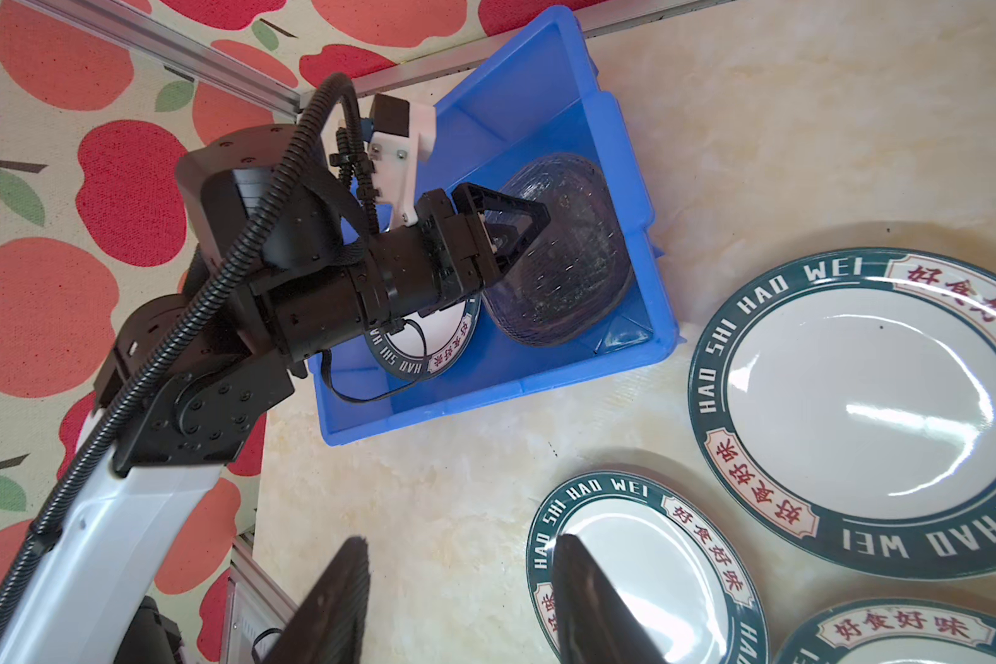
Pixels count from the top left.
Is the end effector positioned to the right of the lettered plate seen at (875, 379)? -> no
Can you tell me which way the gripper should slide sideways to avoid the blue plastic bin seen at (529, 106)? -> left
